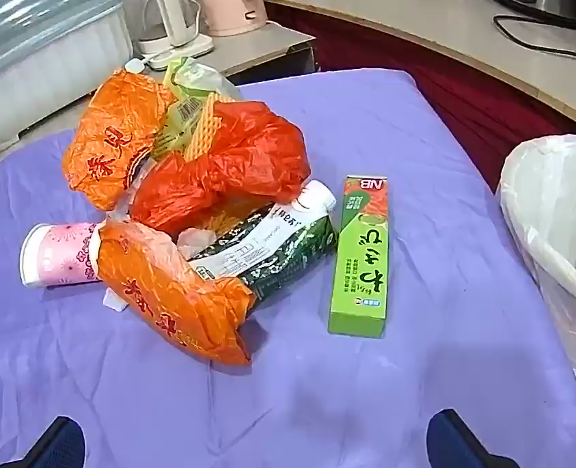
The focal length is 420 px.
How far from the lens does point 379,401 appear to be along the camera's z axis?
26.7cm

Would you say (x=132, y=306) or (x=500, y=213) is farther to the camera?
(x=500, y=213)

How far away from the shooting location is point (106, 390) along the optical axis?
11.34 inches

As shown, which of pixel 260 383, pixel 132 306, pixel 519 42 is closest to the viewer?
pixel 260 383

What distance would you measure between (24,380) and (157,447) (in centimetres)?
15.0

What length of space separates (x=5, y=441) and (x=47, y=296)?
0.15 m

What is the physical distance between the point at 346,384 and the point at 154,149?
0.27m

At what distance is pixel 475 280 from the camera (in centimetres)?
32.7

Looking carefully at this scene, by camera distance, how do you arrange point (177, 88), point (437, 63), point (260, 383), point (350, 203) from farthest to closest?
point (437, 63) > point (177, 88) > point (350, 203) > point (260, 383)

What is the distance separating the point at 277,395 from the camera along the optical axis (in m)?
0.28

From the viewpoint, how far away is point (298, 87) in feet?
1.92

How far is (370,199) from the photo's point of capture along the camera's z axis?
1.189ft

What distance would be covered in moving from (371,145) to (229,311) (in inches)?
11.33

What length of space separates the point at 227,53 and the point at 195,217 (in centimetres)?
59.9

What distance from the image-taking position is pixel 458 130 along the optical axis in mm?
742

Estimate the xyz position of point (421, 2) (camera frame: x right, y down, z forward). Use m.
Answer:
(0.288, -0.497, 0.763)

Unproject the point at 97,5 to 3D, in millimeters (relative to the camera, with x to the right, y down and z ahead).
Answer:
(-345, -451, 656)

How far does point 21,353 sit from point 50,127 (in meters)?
0.56

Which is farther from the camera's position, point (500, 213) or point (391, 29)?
point (391, 29)

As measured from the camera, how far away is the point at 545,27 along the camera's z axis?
2.137 ft

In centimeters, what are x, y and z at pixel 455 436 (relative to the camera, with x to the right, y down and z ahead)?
(4.2, 4.7, 8.7)

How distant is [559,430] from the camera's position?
23.1 centimetres

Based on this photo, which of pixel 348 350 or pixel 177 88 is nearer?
pixel 348 350
